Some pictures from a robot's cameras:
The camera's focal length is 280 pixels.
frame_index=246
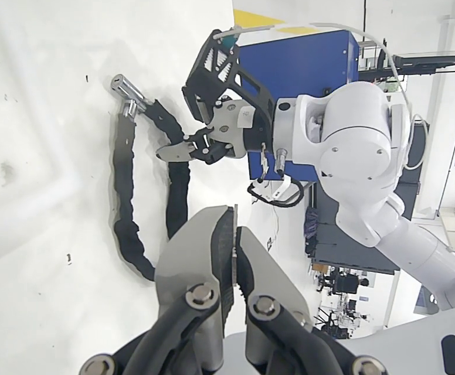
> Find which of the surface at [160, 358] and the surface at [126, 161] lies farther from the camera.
surface at [126, 161]
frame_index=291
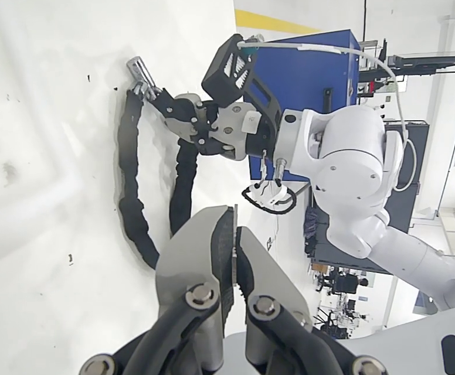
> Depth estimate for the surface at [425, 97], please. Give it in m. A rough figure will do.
5.86
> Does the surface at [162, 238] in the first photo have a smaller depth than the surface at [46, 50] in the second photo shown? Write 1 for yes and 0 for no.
0
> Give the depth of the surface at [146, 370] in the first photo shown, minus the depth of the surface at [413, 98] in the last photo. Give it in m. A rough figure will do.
-5.87
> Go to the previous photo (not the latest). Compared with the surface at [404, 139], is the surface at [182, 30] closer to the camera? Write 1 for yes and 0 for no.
0
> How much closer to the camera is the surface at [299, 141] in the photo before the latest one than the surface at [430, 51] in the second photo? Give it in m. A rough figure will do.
5.35
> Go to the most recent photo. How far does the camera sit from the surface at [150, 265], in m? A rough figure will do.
0.37
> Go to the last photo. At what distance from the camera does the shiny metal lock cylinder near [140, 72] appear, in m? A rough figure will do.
0.36
